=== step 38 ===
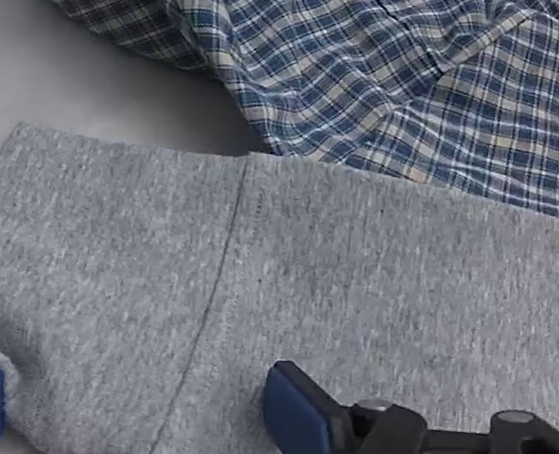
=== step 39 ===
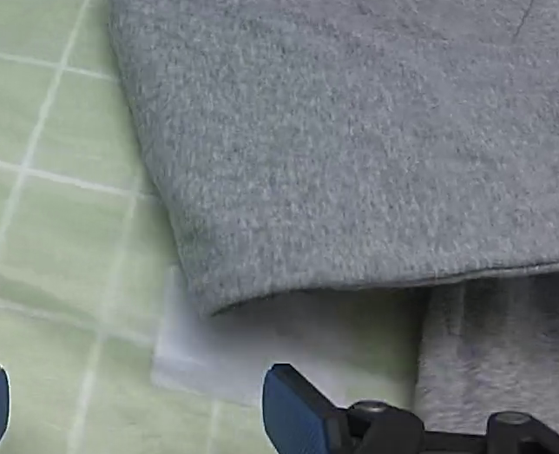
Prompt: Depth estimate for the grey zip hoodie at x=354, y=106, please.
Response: roughly 23.2 cm

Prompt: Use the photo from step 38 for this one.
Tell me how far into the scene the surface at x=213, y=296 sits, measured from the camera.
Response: roughly 17.4 cm

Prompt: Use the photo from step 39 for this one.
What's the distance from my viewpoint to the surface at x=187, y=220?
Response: roughly 19.4 cm

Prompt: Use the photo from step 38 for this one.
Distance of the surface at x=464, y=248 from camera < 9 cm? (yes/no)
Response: no

